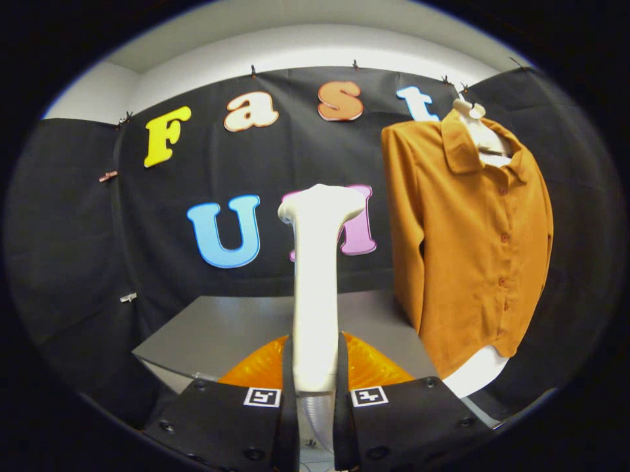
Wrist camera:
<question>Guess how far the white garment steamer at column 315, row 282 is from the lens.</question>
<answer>5.1 inches</answer>
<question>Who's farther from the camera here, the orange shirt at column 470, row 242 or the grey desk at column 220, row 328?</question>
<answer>the grey desk</answer>
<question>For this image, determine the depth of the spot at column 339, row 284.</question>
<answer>34.5 inches</answer>
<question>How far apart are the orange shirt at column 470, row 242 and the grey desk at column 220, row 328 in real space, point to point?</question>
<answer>19.8 inches</answer>
